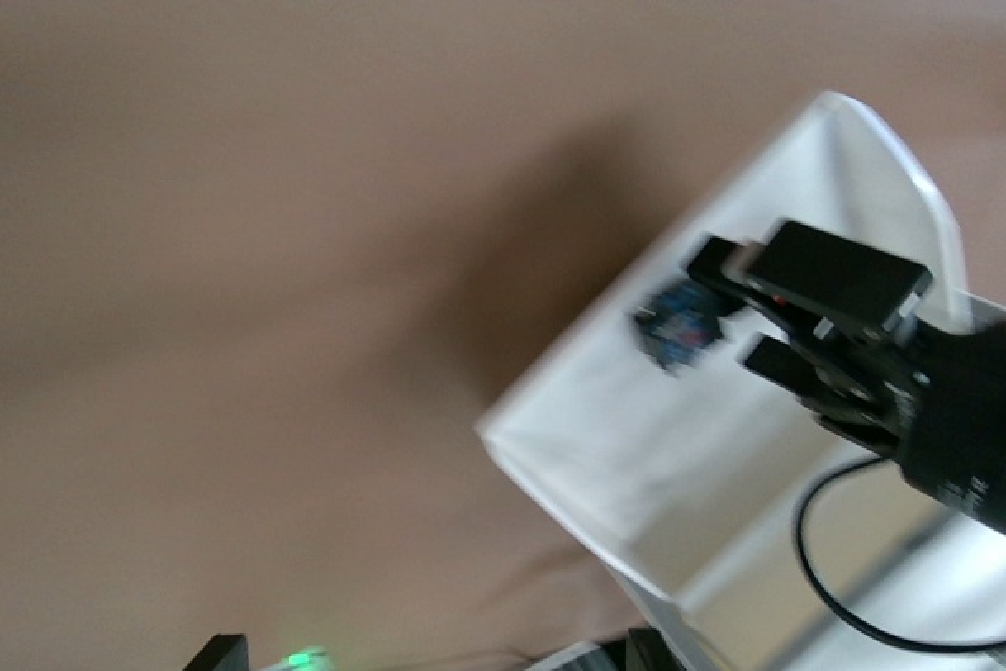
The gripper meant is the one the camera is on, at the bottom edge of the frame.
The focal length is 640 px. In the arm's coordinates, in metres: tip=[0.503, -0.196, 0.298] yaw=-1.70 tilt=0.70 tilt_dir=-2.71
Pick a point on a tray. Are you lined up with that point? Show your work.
Tray: at (610, 465)
Going straight down, the gripper lands at: (257, 227)
Offset right in the image: about 0.185 m
Offset up in the image: about -0.161 m
Image right, in the arm's axes = (cos(yaw), sin(yaw)) = (cos(-1.70), sin(-1.70)) = (-0.129, -0.992)
Image up, in the arm's axes = (-sin(yaw), cos(yaw)) = (0.992, -0.129)
Move = offset right * image right + offset up * image up = 0.185 * (-0.129, -0.992) + (-0.161) * (0.992, -0.129) = (-0.184, -0.163) m
Goal = tip + move = (0.503, -0.196) + (-0.184, -0.163) = (0.319, -0.359) m
Length of the move = sqrt((-0.184)^2 + (-0.163)^2) = 0.246 m
Lined up (within 0.02 m)? 0.246 >= 0.02, so no
